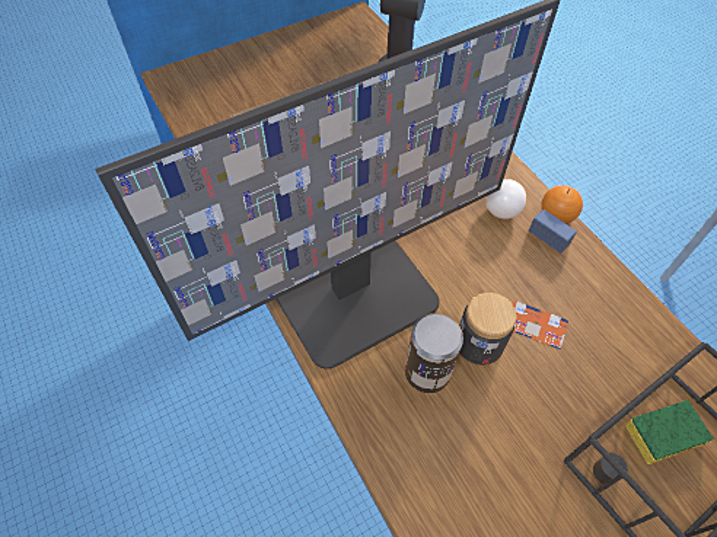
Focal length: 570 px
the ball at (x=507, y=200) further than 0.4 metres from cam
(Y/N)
Y.

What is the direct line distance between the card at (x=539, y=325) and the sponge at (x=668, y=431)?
0.218 metres.

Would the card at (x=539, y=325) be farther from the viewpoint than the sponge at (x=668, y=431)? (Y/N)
Y.

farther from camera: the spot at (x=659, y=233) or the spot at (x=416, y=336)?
The spot at (x=659, y=233).

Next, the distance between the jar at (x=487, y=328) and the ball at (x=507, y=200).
0.268 metres.

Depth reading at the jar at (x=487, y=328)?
0.765 metres.

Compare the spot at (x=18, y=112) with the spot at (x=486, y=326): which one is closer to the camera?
The spot at (x=486, y=326).

